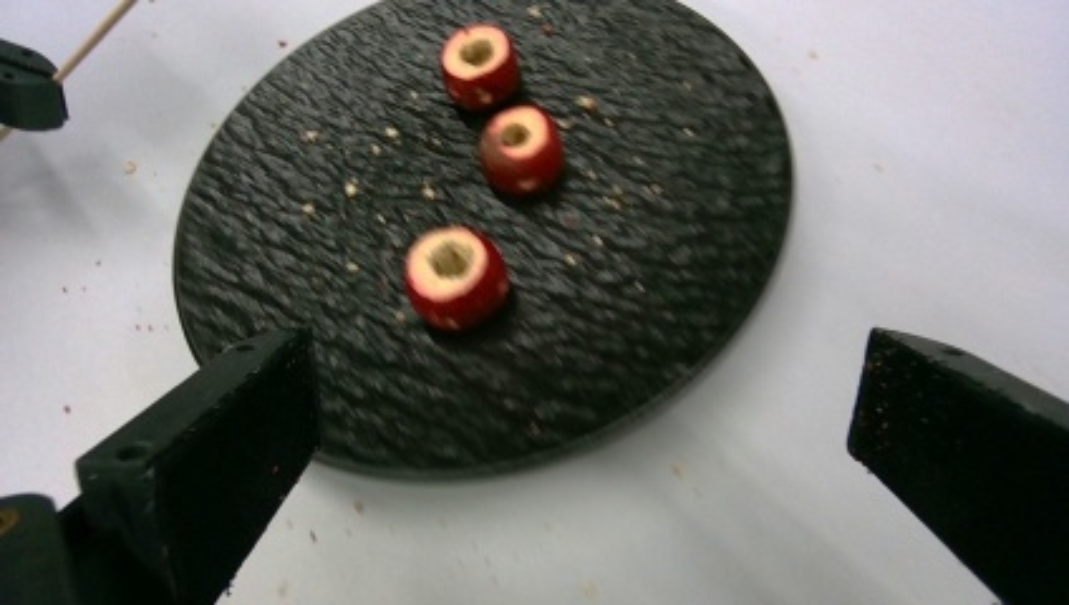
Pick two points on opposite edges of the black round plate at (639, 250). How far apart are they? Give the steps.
True span ≈ 19.7 cm
Opposite edges: (177, 238), (782, 238)
Span in the image = 782 − 177 = 605 px
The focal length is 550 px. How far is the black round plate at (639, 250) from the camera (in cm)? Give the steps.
Distance = focal length × true span ÷ span in the image = 550 × 19.7 ÷ 605 = 17.9 cm
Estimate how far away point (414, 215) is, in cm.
19.6
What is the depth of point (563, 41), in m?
0.218
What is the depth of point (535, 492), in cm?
15.5
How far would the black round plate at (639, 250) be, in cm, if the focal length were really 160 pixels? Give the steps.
Distance = focal length × true span ÷ span in the image = 160 × 19.7 ÷ 605 = 5.2 cm
